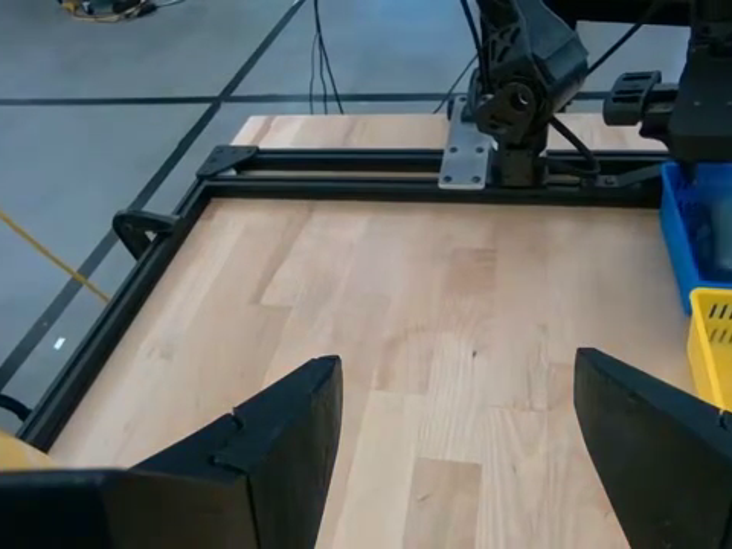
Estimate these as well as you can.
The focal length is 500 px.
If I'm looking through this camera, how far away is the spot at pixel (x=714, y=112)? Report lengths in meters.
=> 0.305m.
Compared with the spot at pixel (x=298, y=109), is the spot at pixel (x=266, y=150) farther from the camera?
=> No.
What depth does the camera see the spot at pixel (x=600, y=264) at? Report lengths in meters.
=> 0.443m.
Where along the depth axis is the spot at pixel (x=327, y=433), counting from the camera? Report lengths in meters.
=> 0.092m.
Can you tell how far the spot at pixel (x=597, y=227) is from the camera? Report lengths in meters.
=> 0.475m.
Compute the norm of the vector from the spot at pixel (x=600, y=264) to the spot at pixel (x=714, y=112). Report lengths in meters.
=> 0.170m.
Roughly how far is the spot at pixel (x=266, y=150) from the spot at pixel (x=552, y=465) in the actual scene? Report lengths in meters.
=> 0.488m.
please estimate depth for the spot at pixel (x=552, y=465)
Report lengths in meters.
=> 0.333m.
